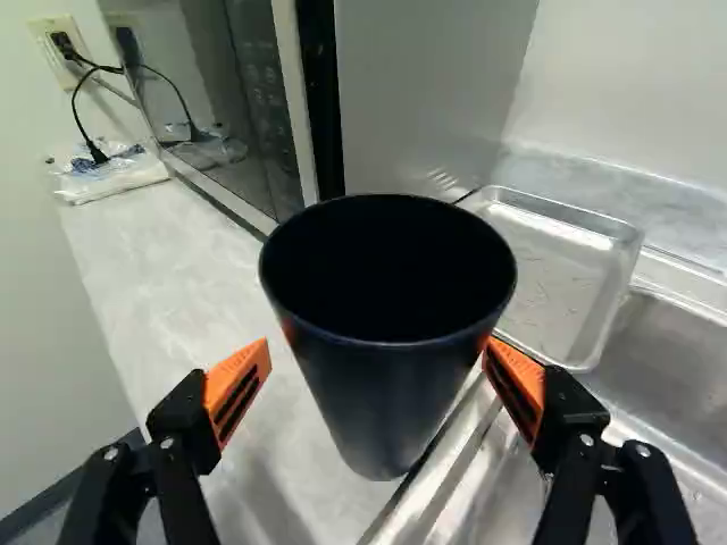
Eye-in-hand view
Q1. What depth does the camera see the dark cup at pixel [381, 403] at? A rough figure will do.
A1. 9cm.

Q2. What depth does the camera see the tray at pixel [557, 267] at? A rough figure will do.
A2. 35cm.

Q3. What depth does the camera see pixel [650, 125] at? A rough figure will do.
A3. 36cm.

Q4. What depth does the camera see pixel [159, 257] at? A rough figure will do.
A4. 36cm.

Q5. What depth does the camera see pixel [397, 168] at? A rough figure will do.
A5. 28cm.

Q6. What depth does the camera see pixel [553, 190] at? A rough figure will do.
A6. 45cm.

